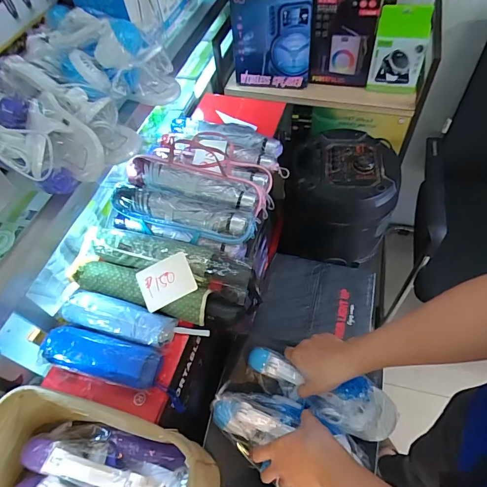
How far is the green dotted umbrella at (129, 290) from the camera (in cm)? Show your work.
Endpoints: (77, 268), (240, 318)
Real size ~ 27.4 cm
Size in the image = sqrt((240 - 77)**2 + (318 - 268)**2) = 170 px
Focal length ~ 360 px
Distance = focal length * real size / size in the image = 360 * 27.4 / 170 = 58.0 cm
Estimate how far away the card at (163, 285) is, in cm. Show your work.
Endpoints: (141, 294), (191, 270)
Real size ~ 8.6 cm
Size in the image = sqrt((191 - 141)**2 + (294 - 270)**2) = 55 px
Distance = focal length * real size / size in the image = 360 * 8.6 / 55 = 56.3 cm
